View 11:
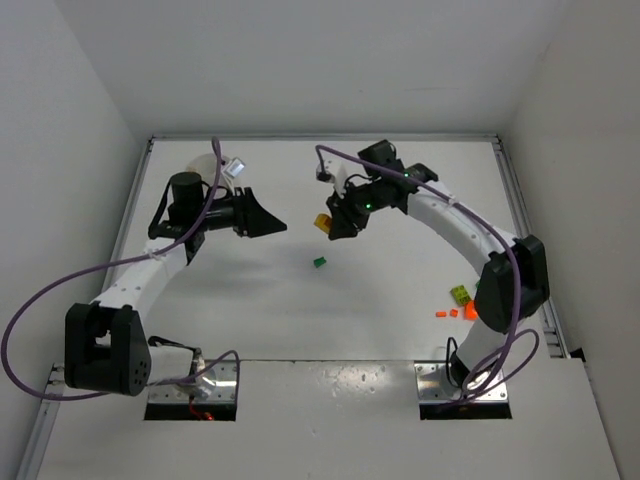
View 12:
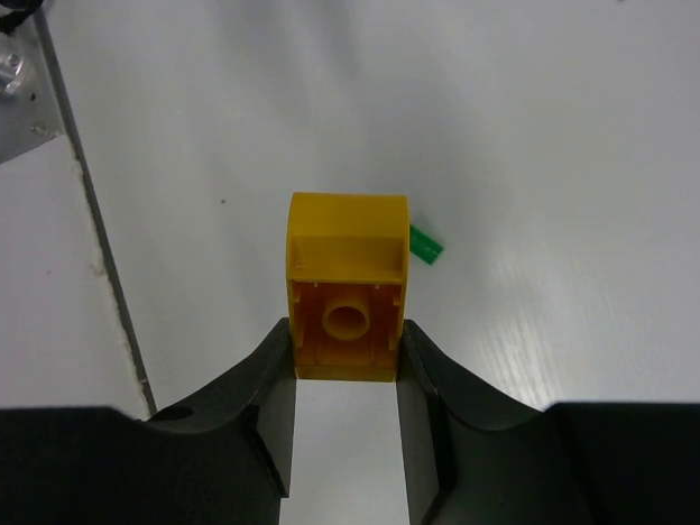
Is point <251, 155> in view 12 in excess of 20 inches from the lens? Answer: No.
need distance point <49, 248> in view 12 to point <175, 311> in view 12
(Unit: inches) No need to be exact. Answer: The real-world distance between point <49, 248> in view 12 and point <175, 311> in view 12 is approximately 5 inches.
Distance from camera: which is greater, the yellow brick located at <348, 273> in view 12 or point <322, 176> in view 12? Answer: In terms of distance to the camera, between the yellow brick located at <348, 273> in view 12 and point <322, 176> in view 12 the larger belongs to point <322, 176> in view 12.
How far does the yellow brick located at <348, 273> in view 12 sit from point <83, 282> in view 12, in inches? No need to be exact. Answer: The distance from point <83, 282> in view 12 to the yellow brick located at <348, 273> in view 12 is 14 inches.
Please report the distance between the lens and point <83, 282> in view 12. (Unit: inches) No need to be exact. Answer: Point <83, 282> in view 12 lies at roughly 15 inches from the camera.
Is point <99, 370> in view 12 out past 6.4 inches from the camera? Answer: Yes.
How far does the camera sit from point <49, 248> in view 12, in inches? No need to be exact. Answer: Point <49, 248> in view 12 sits 15 inches from the camera.
